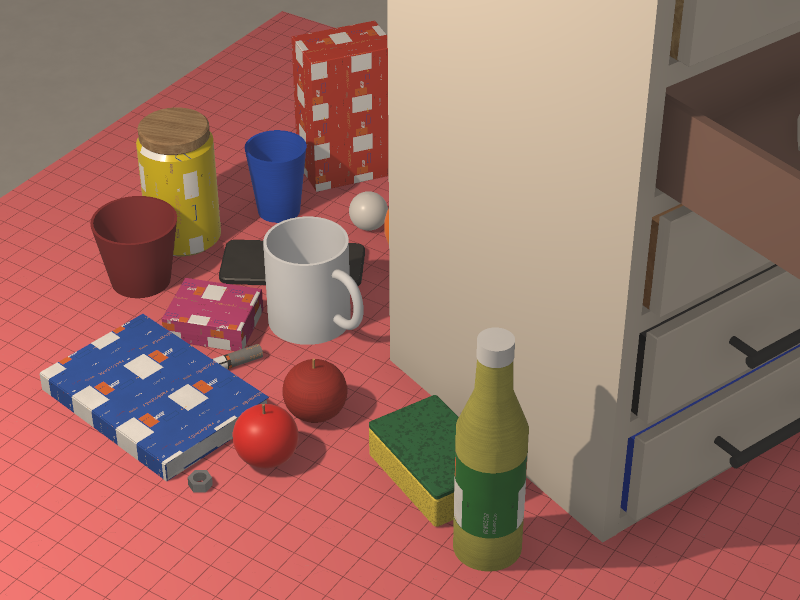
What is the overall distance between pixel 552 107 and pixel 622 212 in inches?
3.89

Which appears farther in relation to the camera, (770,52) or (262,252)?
(262,252)

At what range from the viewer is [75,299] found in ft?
5.689

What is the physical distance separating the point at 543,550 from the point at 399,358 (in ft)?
0.911

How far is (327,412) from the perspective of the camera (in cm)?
155.4

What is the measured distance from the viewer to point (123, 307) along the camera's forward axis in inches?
67.83

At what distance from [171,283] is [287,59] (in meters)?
0.488

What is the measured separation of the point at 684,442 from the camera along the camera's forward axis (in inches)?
56.38

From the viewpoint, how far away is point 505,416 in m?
1.337

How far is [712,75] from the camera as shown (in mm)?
1302

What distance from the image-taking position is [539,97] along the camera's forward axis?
1288 mm

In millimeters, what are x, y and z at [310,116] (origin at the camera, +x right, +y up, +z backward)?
(-99, 203, -1842)

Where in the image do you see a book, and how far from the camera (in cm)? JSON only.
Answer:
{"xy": [152, 395], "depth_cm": 157.9}

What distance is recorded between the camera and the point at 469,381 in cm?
154.1

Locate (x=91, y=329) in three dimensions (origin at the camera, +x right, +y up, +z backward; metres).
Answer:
(-0.314, -0.030, -1.694)

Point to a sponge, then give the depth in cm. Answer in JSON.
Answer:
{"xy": [419, 454], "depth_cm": 148.6}

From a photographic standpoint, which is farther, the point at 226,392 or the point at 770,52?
the point at 226,392

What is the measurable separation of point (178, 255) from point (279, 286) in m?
0.193

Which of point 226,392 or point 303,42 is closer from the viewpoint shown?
point 226,392
